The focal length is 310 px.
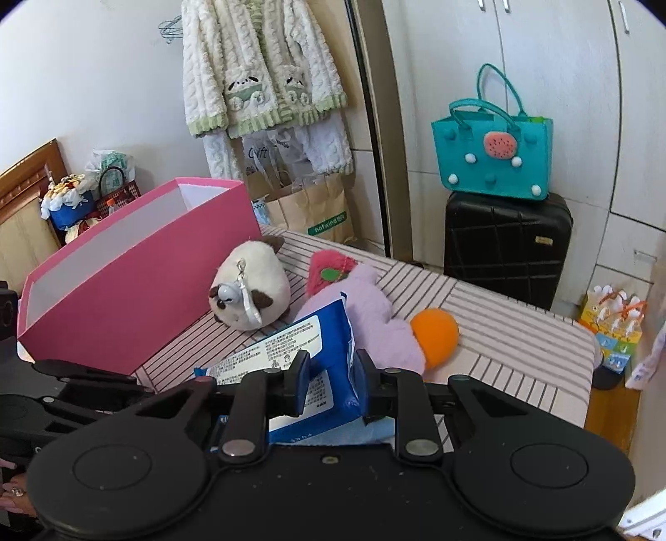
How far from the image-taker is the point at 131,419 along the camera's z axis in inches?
2.41

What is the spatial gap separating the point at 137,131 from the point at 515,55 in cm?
146.4

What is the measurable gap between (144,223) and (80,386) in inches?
12.51

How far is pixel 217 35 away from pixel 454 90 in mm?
713

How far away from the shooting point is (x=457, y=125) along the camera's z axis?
23.87 inches

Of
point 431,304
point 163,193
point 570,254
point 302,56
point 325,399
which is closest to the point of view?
point 325,399

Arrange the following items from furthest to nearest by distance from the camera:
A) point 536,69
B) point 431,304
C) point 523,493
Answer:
point 536,69 > point 431,304 > point 523,493

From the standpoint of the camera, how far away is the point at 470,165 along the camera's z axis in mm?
652

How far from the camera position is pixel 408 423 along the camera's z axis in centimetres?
7.1

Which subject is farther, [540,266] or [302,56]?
[302,56]

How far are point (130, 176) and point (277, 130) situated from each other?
67.7 cm

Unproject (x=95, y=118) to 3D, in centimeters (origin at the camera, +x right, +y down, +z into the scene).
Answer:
(-101.1, -73.6, 90.0)

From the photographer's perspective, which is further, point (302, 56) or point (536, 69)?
point (302, 56)

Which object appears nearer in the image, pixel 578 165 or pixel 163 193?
pixel 163 193

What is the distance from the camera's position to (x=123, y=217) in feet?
1.19

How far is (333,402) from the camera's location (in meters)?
0.14

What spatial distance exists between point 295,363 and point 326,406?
0.096ft

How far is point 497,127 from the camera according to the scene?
55.4 centimetres

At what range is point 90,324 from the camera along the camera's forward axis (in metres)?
0.21

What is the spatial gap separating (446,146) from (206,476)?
784mm

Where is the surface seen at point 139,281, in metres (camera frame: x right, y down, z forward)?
(-0.170, -0.006, 0.241)

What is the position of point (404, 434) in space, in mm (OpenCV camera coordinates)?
(18, 34, 66)

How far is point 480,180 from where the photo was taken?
66.4cm
